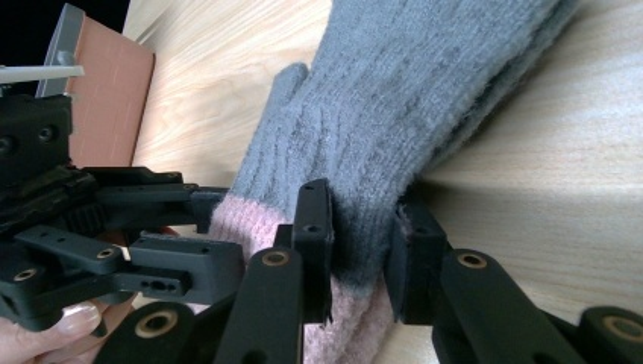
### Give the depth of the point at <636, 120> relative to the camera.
8 cm.

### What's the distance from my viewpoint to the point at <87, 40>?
34 cm.

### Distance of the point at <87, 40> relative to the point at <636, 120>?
43 cm.

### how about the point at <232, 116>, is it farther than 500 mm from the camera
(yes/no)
No.

